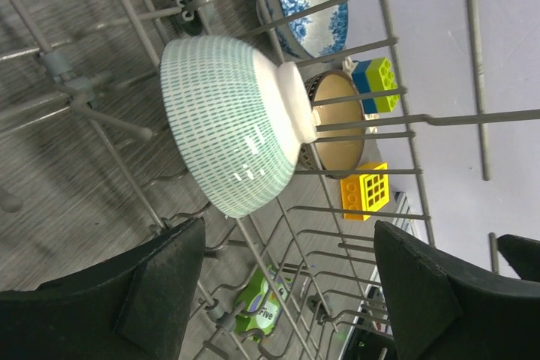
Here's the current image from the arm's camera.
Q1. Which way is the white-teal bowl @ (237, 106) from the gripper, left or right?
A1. left

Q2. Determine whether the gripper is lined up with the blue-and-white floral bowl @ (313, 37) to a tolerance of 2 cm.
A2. nope

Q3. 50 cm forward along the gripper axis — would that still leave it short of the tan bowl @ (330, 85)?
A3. nope

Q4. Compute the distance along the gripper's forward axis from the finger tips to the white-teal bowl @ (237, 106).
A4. 4.3 cm

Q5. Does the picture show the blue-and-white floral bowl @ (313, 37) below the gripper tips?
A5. nope

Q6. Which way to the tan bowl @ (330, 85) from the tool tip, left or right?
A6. right

